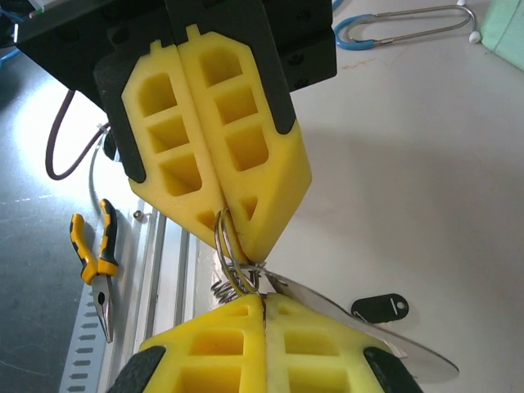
Depth aside, aligning with the small coil seen at [239, 274] needs a move of 0.7 cm left and 1.4 cm up.
The scene depth at the small coil seen at [239, 274] is 8.7 cm.
